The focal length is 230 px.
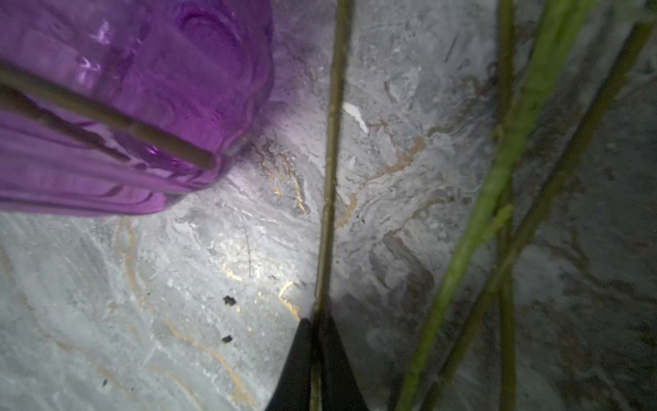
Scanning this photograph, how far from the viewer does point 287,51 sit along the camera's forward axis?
9.6 cm

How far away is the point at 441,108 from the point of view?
0.282 ft

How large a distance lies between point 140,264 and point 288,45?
11.9cm

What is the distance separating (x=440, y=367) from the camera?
0.294 feet

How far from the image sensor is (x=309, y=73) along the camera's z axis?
0.310 ft

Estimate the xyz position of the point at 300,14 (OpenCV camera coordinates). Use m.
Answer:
(-0.007, -0.071, 0.094)

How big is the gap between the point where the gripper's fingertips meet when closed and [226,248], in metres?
0.051

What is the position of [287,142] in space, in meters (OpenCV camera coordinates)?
(-0.013, -0.023, 0.097)

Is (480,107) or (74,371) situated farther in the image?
(74,371)

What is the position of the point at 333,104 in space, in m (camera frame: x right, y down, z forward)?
(0.007, -0.036, 0.093)

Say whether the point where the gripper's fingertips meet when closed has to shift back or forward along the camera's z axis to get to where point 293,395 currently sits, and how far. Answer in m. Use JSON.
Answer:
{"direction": "back", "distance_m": 0.036}

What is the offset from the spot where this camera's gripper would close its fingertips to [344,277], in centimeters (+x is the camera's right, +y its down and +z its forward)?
(1.2, -2.0, 0.1)

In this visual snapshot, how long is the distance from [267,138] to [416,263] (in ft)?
0.254

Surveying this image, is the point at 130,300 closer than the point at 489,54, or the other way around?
the point at 489,54

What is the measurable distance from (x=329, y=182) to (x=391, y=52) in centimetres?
5.2

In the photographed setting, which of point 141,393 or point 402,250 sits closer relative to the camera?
point 402,250

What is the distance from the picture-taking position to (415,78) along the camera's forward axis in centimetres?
8.7

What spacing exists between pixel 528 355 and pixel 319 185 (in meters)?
0.096

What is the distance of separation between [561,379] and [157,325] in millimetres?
168

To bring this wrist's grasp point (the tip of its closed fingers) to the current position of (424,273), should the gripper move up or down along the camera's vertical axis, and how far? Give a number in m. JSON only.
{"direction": "up", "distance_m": 0.024}

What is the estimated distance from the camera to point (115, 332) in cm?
11.9

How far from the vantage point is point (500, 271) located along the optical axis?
0.082m

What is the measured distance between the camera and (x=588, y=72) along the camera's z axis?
77mm

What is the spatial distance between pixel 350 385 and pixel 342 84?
0.095 meters

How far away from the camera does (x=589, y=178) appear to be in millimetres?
78
